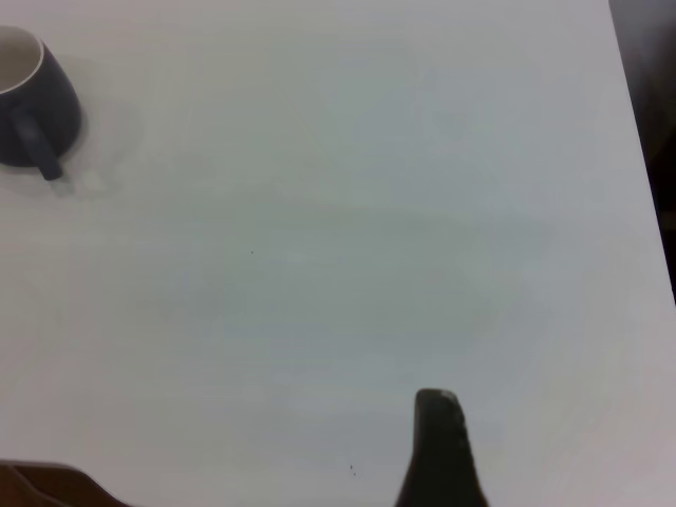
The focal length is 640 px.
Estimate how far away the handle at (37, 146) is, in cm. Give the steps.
Physical span ≈ 6.1 cm
Edges: (17, 109), (55, 179)
Span in the image = √((55 − 17)² + (179 − 109)²) = 80 px
Depth = focal length × physical span ÷ span in the image = 640 × 6.1 ÷ 80 = 48.8 cm
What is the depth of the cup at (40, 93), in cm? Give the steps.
Physical span ≈ 10.4 cm
Edges: (40, 40), (40, 171)
Span in the image = 171 − 40 = 131 px
Depth = focal length × physical span ÷ span in the image = 640 × 10.4 ÷ 131 = 50.8 cm
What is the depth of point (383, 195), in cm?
56.5
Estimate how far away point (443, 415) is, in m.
0.112
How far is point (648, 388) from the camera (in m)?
0.485
